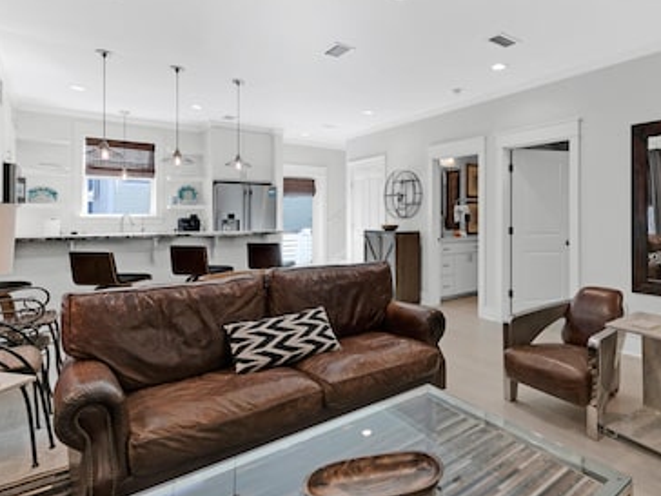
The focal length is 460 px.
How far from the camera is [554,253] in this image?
521cm

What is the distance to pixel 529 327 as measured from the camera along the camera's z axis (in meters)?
2.96

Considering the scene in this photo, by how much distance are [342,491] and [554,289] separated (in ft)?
15.1

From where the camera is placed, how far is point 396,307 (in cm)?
323

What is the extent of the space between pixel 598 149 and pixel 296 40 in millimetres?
2902

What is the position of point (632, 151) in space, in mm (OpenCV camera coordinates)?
(2687, -856, 3613)

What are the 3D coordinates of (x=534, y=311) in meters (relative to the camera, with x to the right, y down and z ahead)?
(1.43, 0.44, 2.97)

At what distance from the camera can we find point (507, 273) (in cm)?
508

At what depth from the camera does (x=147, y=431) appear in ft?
6.80

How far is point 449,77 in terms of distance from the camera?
15.6 feet

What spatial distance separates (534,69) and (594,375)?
325 cm

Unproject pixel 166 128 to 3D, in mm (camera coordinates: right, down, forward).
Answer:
(-2401, -1866, 7931)

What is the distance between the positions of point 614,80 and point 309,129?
5.08 metres

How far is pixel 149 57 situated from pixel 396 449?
446cm

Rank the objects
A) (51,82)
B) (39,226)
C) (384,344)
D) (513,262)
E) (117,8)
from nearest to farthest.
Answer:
(384,344) → (117,8) → (513,262) → (51,82) → (39,226)

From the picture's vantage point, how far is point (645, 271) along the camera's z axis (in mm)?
3547

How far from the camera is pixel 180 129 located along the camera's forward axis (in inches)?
313

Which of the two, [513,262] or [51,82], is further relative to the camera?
[51,82]

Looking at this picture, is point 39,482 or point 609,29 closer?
point 39,482

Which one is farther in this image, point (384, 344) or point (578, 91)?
point (578, 91)

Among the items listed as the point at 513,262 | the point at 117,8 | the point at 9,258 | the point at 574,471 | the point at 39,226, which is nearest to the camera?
the point at 574,471

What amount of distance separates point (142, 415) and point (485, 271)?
4.21m

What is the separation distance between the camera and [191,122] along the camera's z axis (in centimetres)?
785
